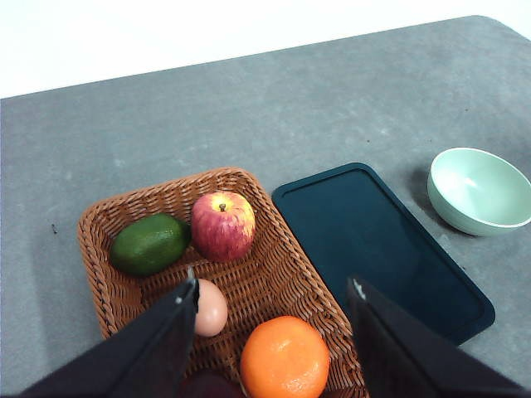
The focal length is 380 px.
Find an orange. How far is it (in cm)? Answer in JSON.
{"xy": [284, 359], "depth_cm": 31.5}
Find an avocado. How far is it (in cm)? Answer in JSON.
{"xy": [150, 244], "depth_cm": 38.4}
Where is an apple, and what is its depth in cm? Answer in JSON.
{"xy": [222, 226], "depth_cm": 38.6}
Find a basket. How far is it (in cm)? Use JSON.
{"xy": [250, 186], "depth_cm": 45.0}
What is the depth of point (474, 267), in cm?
48.2
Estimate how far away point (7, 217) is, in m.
0.460
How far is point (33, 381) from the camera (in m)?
0.349
